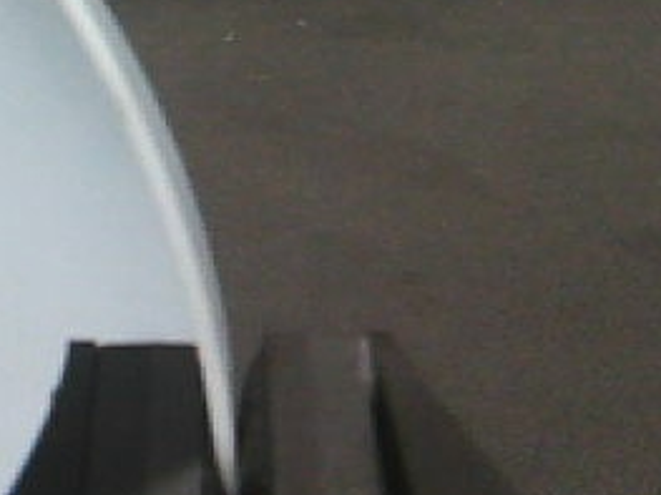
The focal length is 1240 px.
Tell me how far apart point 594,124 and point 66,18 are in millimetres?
675

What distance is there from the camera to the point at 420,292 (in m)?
0.623

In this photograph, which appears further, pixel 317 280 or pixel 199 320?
pixel 317 280

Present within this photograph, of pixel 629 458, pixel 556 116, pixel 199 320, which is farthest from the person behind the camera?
pixel 556 116

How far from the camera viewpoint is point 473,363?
1.869 feet

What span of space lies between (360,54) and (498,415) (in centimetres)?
45.1

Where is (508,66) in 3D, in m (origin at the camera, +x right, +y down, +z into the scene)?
(0.124, -0.126, 0.869)

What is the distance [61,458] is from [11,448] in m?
0.052

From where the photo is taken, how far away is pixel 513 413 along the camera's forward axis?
1.754ft

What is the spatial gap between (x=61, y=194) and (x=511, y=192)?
0.585 metres

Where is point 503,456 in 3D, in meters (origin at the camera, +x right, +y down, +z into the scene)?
(0.067, 0.081, 0.514)

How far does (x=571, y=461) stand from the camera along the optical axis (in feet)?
1.659

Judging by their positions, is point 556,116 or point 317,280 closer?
point 317,280

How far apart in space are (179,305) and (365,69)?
77.8cm

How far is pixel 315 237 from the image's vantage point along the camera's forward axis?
68.1 cm

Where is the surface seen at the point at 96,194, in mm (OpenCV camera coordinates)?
(-25, -6, 135)

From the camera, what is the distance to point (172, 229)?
0.114m

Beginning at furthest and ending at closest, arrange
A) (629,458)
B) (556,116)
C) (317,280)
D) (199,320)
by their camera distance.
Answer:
(556,116) → (317,280) → (629,458) → (199,320)

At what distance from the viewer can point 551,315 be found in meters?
0.593

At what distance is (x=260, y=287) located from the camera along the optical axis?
641 mm

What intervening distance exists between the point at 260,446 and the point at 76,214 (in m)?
0.047

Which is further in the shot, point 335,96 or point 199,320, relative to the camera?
point 335,96

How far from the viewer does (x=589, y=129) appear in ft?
2.514
